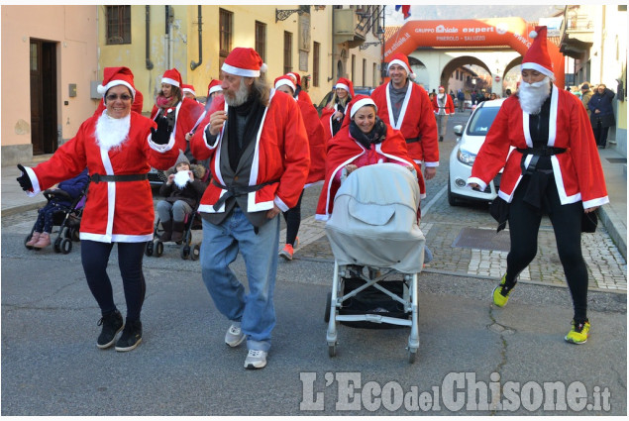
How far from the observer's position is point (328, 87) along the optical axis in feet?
105

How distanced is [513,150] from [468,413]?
2.11m

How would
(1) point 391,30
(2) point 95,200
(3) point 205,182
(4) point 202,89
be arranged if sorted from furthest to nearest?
(1) point 391,30
(4) point 202,89
(3) point 205,182
(2) point 95,200

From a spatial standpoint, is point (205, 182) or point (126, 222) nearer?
point (126, 222)

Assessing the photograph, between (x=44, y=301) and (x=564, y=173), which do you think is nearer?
(x=564, y=173)

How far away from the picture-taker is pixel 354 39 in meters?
33.3

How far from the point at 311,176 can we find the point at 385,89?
1.26 metres

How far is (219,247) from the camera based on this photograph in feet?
14.4

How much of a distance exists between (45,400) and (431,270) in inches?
158

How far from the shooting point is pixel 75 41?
1806 cm

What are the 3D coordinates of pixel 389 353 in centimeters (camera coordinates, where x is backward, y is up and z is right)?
(-458, -92, 48)

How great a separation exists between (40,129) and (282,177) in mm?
14701

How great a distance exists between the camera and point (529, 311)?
18.2 ft

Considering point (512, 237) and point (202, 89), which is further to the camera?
point (202, 89)

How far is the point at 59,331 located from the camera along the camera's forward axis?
4973 millimetres

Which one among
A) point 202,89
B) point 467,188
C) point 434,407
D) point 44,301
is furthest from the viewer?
point 202,89

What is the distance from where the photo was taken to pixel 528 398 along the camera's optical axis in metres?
3.88

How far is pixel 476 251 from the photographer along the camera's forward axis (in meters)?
7.86

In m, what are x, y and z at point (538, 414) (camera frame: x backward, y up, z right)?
(-3.69, -1.06, 1.16)

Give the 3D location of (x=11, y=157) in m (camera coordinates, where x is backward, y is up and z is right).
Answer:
(-15.70, 1.18, -6.69)

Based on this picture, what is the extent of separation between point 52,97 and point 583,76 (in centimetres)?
2893

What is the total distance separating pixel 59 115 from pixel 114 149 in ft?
46.1

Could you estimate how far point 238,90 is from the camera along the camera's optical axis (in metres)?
4.27
